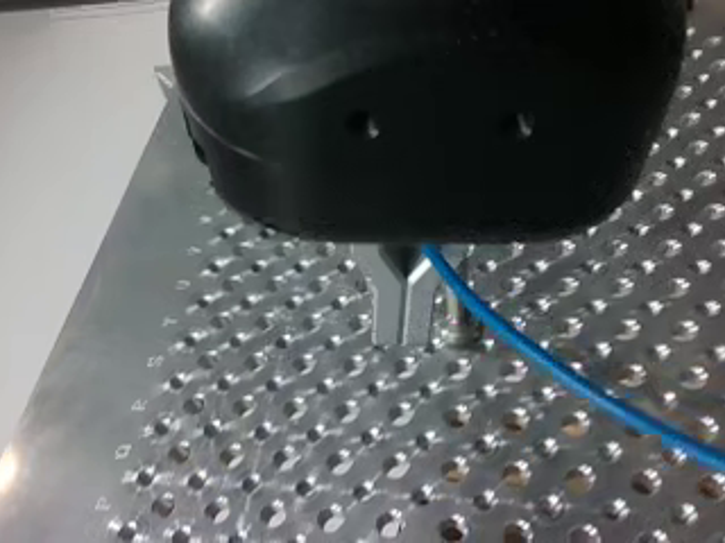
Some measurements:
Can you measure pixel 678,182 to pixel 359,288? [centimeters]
~14.4 cm
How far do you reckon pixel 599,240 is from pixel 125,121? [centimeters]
~33.7 cm
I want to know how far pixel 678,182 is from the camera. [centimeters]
~29.9 cm
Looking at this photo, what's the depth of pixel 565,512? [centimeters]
~21.8 cm
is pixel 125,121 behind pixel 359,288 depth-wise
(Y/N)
Y
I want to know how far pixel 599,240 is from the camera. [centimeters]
~28.6 cm
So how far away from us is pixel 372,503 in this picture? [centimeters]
~23.0 cm
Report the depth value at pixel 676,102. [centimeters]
~33.3 cm
